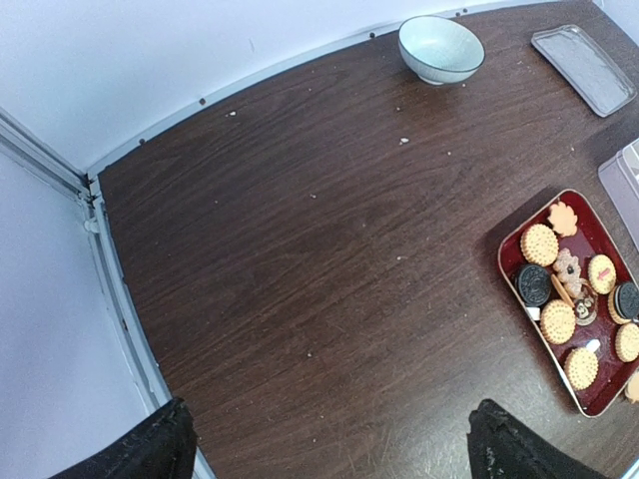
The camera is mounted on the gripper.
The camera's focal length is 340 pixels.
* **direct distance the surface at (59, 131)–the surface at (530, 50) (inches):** 28
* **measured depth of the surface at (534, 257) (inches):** 12
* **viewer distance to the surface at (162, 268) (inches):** 13
